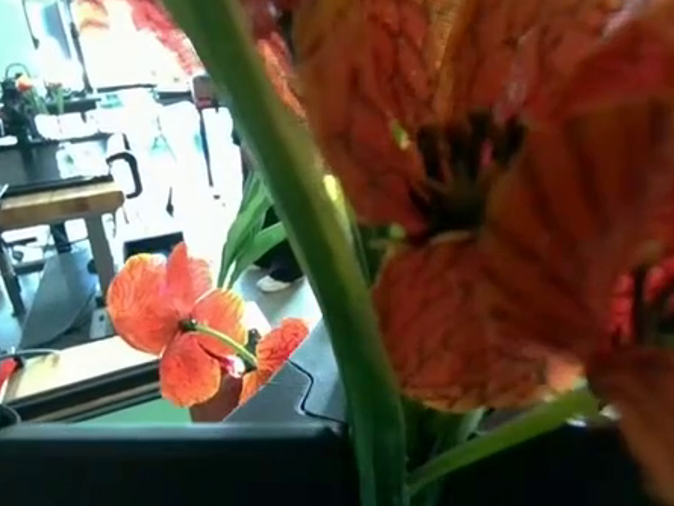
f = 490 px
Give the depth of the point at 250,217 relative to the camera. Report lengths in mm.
approximately 431 millimetres

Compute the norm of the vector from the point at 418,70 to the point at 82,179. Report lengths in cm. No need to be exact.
approximately 164 centimetres

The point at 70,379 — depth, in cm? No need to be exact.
approximately 60 centimetres

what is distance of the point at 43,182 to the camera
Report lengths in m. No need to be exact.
approximately 1.46 metres

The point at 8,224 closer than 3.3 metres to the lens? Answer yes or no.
yes

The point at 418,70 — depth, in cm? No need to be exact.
approximately 6 centimetres

